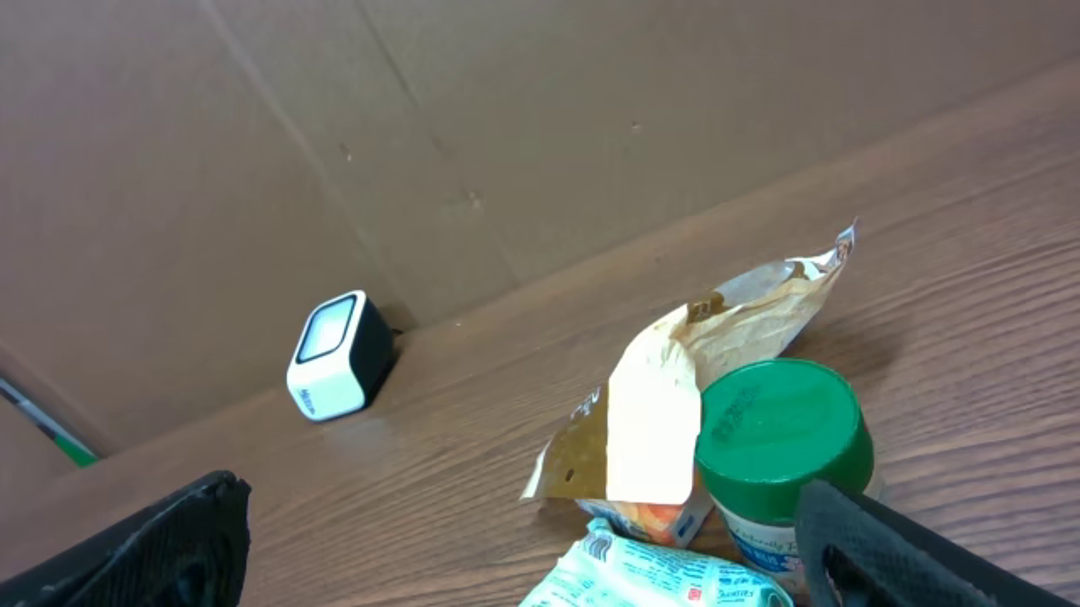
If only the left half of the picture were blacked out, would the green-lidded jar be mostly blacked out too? no
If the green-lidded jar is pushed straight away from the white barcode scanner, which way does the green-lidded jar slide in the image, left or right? right
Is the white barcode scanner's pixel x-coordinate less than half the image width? yes
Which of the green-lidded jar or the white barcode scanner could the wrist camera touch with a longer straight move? the white barcode scanner
